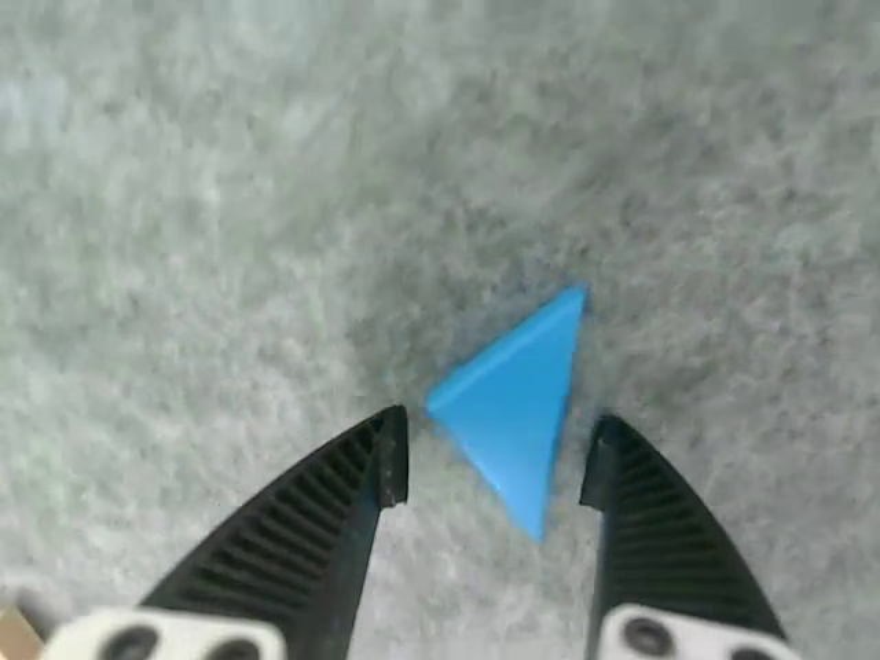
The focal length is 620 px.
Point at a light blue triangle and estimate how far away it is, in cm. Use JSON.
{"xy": [513, 406], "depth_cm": 11.0}
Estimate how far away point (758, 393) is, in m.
0.112
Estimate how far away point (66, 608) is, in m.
0.140
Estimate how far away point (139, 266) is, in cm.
11.3
